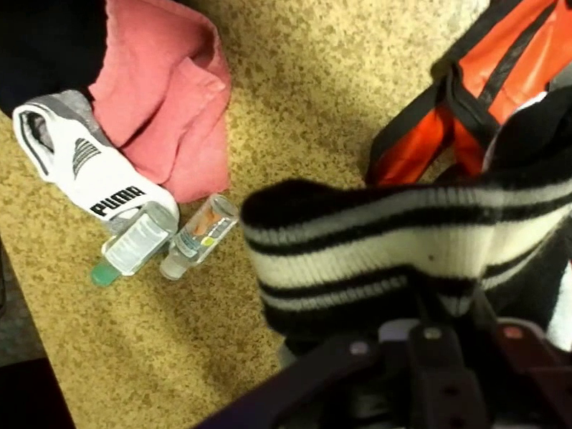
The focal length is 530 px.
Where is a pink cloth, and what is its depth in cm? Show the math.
Position in the image: (160, 88)
Edges: (94, 99), (228, 102)
Apparent size = sqrt((228 - 94)**2 + (102 - 99)**2) = 134 px
True size ~ 10.9 cm
Distance from the camera = focal length * true size / apparent size = 530 * 10.9 / 134 = 43.1 cm
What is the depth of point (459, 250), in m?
0.134
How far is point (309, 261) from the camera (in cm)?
14.5
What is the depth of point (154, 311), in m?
0.569
